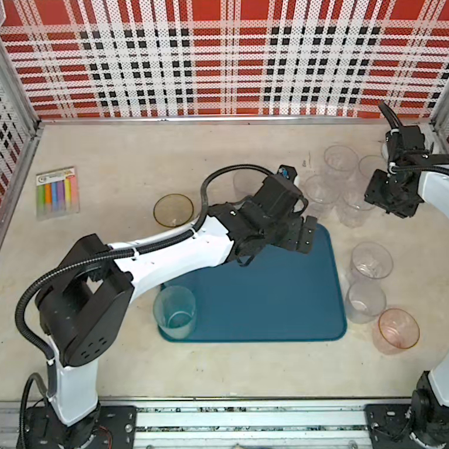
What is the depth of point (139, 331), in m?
0.872
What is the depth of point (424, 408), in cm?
66.4
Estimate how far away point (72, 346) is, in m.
0.470
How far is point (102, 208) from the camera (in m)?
1.048
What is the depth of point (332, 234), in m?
0.986
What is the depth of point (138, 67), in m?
1.151
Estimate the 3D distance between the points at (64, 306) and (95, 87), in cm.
81.9
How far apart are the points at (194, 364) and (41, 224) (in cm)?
47.4
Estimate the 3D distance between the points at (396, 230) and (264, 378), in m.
0.456
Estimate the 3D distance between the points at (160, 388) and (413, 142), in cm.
64.1
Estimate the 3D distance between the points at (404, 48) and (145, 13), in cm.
65.9
